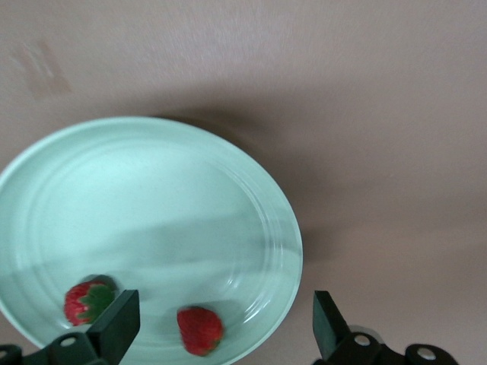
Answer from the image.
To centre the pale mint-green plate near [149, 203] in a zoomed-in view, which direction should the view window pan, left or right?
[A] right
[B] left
B
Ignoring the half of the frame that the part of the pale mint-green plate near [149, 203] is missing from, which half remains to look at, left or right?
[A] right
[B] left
B
